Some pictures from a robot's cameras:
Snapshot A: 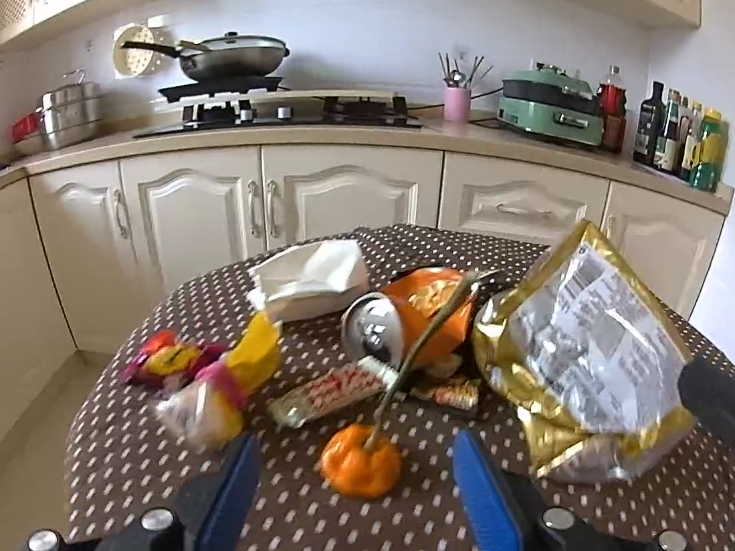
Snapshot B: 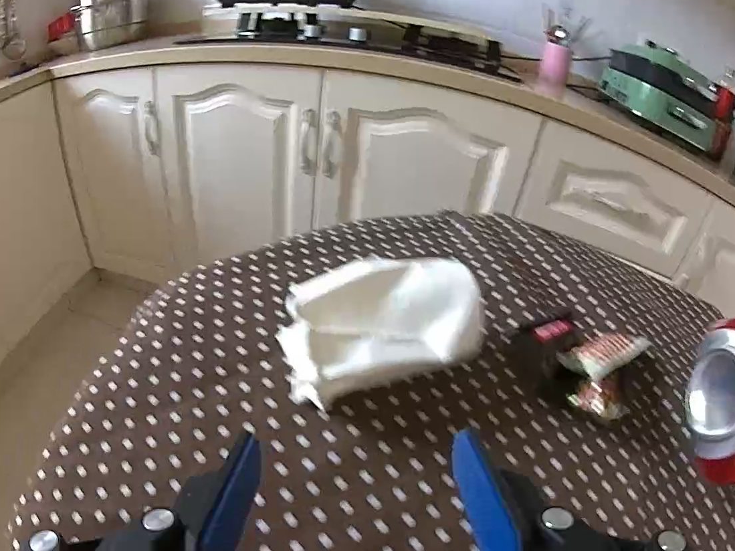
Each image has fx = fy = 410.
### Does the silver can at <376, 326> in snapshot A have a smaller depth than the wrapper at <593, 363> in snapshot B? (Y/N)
N

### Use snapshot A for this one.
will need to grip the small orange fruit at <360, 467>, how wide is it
0.042 metres

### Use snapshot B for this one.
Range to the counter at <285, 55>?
0.629 metres

